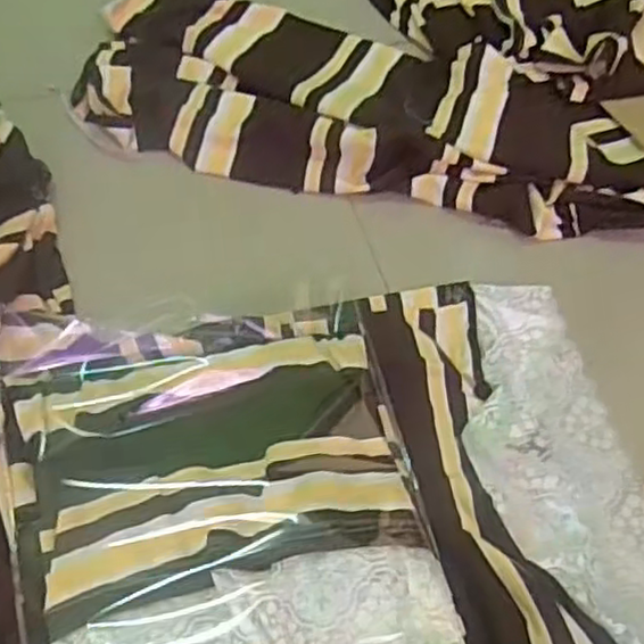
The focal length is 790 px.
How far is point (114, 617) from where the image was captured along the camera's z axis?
0.447 meters

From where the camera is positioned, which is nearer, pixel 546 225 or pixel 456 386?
pixel 456 386

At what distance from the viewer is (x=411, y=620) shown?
0.458 metres

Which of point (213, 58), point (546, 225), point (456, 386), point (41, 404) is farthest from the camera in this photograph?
point (213, 58)

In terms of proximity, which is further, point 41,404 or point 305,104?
point 305,104

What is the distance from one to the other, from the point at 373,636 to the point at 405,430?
0.162 meters

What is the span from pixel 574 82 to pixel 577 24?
0.197 ft

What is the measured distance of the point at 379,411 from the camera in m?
0.555

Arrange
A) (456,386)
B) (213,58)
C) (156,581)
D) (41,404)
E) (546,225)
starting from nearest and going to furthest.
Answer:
(156,581), (41,404), (456,386), (546,225), (213,58)

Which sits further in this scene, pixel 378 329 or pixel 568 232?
pixel 568 232

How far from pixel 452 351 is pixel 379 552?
0.186 metres

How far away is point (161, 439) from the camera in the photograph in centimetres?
52.0

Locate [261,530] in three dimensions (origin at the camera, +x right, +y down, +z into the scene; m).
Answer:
(-0.039, 0.134, 0.487)

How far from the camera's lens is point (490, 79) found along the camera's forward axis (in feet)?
2.383

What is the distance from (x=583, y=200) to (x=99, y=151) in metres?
0.405

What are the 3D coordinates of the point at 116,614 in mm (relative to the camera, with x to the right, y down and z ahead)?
(-123, 175, 448)

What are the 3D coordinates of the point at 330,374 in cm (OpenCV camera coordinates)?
(0.6, 4.0, 56.4)

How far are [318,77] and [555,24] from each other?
231 millimetres

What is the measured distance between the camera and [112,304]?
1.988ft

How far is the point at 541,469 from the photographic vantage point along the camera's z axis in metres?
0.553

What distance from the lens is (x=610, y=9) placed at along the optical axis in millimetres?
775

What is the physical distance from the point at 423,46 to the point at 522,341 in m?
0.319

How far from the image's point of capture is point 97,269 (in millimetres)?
624
